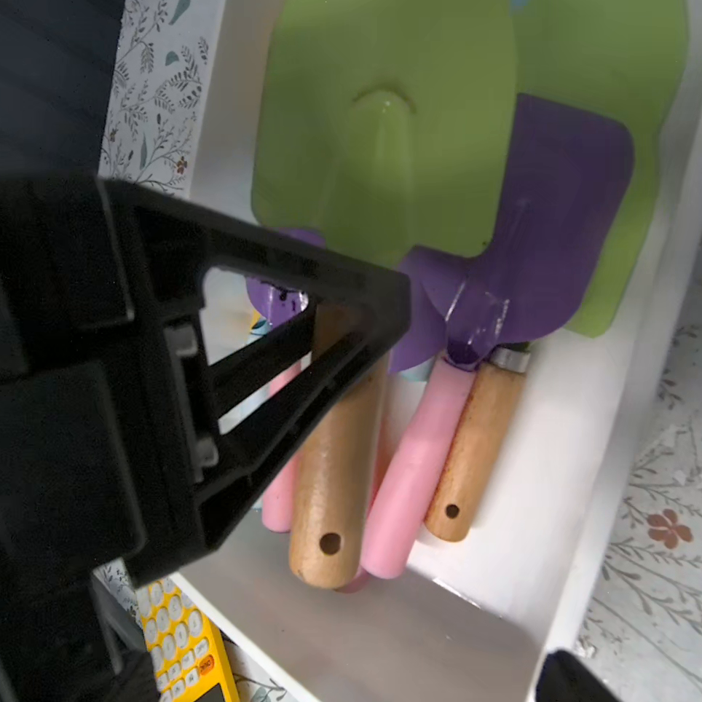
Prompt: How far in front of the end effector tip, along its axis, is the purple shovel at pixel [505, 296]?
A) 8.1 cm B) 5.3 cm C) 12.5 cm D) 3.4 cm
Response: C

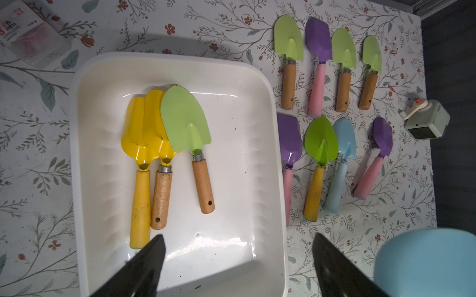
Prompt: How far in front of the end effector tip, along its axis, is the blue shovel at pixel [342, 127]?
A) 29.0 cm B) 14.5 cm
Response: A

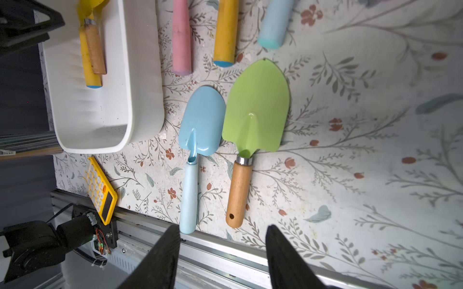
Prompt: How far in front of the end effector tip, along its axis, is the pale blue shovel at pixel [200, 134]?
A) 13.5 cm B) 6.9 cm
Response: A

